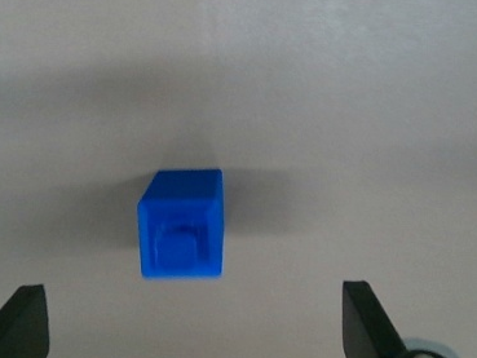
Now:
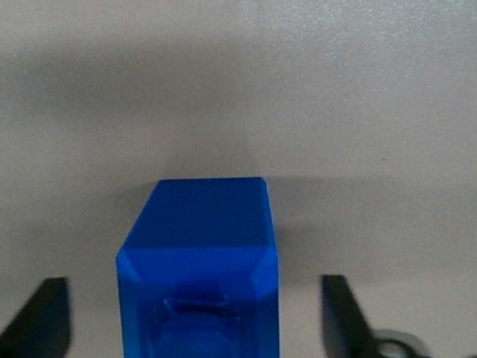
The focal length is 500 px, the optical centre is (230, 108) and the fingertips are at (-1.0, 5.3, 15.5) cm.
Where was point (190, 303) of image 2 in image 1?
[175, 225]
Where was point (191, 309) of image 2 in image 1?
[175, 230]
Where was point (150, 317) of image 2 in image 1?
[155, 233]
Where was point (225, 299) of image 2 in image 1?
[193, 224]
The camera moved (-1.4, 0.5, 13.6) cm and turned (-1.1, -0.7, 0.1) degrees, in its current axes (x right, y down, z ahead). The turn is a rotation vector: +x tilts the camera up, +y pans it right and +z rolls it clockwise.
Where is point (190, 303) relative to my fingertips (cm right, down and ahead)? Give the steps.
Same point in image 1: (175, 225)
Lens distortion: small
Without the rotation = (175, 225) rotated by (1.1, 0.7, -0.1) degrees = (182, 215)
Shift in y = 215 − 303 = -88 px
Pixels from centre = 215 − 108 = 107 px
Depth = (focal length × move down − pixels from centre × move ahead) ÷ shift = (500 × 0.5 − 107 × 13.6) ÷ (-88) = (250 − 1455.2) ÷ (-88) = -1205.2 ÷ (-88) = 13.7 cm
Right of the camera = (x − centre x) × depth ÷ focal length = (190 − 230) × 13.7 ÷ 500 = -1.1 cm
Down from the camera = (y − centre y) × depth ÷ focal length = (303 − 108) × 13.7 ÷ 500 = 5.3 cm
From the fingertips = (right, down, depth) − fingertips = (-1.1, 5.3, 13.7) − (-1.0, 5.3, 15.5) = (-0.1, 0.0, -1.8) cm
Between the fingers? yes
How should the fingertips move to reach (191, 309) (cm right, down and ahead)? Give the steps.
Same point in image 1: (175, 230)
Lens distortion: small
Without the rotation = (175, 230) rotated by (1.1, 0.7, -0.1) degrees = (182, 220)
Shift in y = 220 − 309 = -89 px
Pixels from centre = 220 − 108 = 112 px
Depth = (focal length × move down − pixels from centre × move ahead) ÷ shift = (500 × 0.5 − 112 × 13.6) ÷ (-89) = (250 − 1523.2) ÷ (-89) = -1273.2 ÷ (-89) = 14.3 cm
Right of the camera = (x − centre x) × depth ÷ focal length = (191 − 230) × 14.3 ÷ 500 = -1.1 cm
Down from the camera = (y − centre y) × depth ÷ focal length = (309 − 108) × 14.3 ÷ 500 = 5.7 cm
From the fingertips = (right, down, depth) − fingertips = (-1.1, 5.7, 14.3) − (-1.0, 5.3, 15.5) = (-0.1, 0.4, -1.2) cm
Between the fingers? yes
